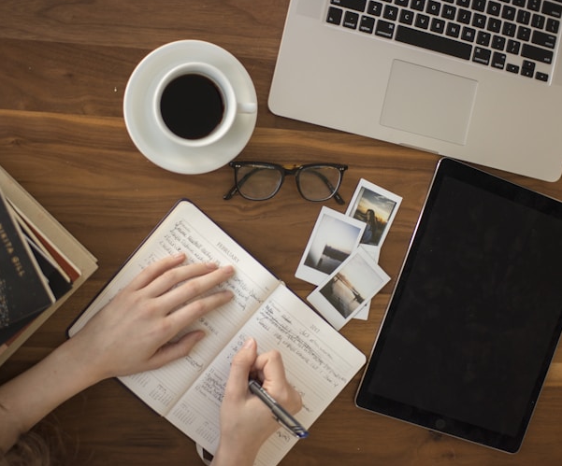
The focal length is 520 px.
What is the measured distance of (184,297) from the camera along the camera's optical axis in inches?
29.8

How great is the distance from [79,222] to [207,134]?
0.78 feet

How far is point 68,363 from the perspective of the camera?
74 cm

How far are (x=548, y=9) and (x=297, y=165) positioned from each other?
1.50 feet

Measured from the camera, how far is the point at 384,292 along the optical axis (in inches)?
32.6

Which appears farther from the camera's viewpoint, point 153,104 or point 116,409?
point 116,409

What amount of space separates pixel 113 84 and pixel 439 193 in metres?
0.52

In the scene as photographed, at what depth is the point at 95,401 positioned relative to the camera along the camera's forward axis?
79 cm

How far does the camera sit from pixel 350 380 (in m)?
0.82

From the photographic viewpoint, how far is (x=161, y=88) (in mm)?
665

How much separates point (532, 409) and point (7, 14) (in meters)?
1.01

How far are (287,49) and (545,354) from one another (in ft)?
2.07

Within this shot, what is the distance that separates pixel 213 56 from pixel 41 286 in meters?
0.37

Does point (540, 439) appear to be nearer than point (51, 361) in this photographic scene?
No

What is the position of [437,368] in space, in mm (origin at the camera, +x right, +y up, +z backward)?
(244, -212, -817)

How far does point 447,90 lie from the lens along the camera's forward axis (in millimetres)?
793

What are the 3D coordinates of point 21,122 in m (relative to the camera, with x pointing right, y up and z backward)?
(-0.37, 0.16, -0.75)

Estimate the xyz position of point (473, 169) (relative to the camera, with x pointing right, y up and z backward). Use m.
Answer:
(0.30, 0.10, -0.80)

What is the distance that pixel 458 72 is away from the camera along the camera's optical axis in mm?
791

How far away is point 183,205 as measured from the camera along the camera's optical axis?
781 mm
